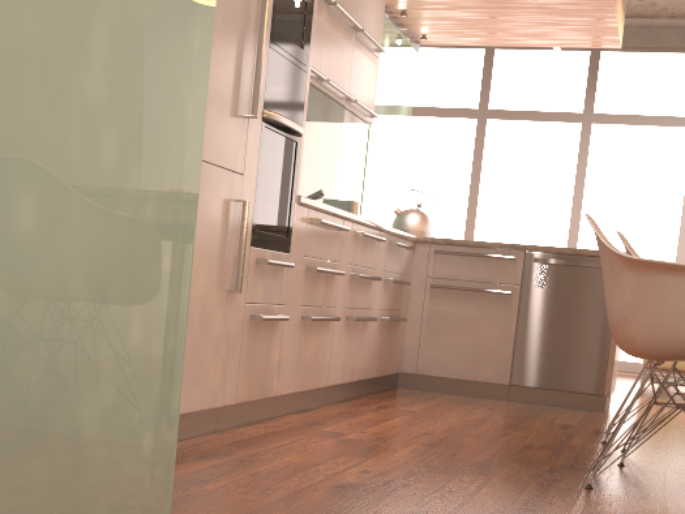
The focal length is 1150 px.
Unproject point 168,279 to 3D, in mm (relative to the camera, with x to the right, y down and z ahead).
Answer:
(-208, 27, 1379)

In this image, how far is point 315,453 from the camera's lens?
12.2 ft

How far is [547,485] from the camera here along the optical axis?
3.55m

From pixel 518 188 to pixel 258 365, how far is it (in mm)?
7866

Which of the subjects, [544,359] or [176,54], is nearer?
[176,54]

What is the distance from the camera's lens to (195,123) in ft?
4.66

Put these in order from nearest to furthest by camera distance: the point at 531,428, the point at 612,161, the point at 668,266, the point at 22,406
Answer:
the point at 22,406
the point at 668,266
the point at 531,428
the point at 612,161

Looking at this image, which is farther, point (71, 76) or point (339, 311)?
point (339, 311)

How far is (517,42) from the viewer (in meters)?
9.53

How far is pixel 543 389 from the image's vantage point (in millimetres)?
6653

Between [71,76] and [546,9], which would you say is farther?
[546,9]

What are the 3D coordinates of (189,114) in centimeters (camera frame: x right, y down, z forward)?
(-18, -17, 140)

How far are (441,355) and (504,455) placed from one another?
2638 millimetres

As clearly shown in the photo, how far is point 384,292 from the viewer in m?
6.25

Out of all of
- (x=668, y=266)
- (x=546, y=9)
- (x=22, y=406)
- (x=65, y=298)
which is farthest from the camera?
(x=546, y=9)

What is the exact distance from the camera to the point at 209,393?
3875mm

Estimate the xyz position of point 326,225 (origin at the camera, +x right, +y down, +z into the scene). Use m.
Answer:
(-0.07, -0.13, 4.92)

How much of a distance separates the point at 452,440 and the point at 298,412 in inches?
29.4

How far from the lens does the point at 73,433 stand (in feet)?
3.84

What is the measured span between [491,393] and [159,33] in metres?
5.62

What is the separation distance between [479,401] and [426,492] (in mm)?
3342

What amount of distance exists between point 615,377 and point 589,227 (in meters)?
4.85

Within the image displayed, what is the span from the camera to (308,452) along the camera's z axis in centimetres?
374
